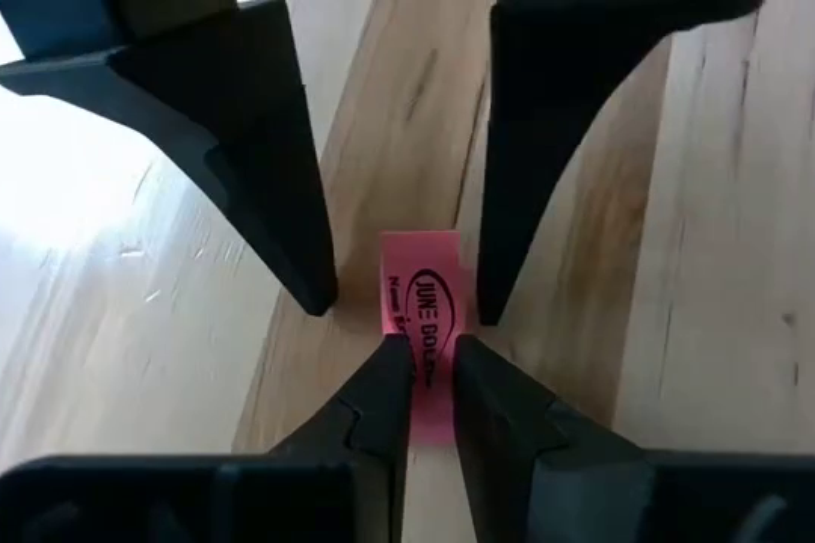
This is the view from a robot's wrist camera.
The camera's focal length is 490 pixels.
How far away from the fingertips is the pink eraser located at [418, 302]? -> Around 1.6 centimetres to the pink eraser located at [418, 302].
